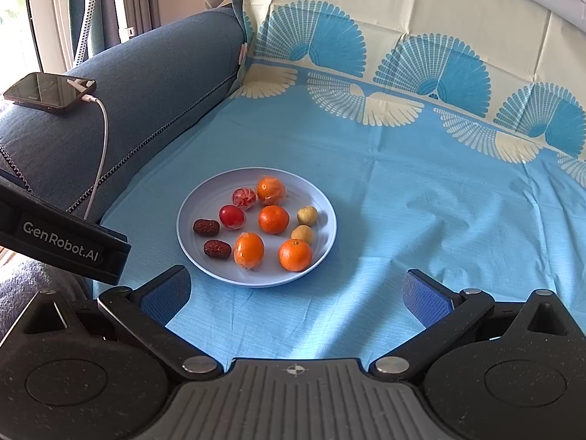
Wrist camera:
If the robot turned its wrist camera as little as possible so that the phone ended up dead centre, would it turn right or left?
left

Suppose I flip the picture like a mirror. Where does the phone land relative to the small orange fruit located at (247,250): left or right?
right

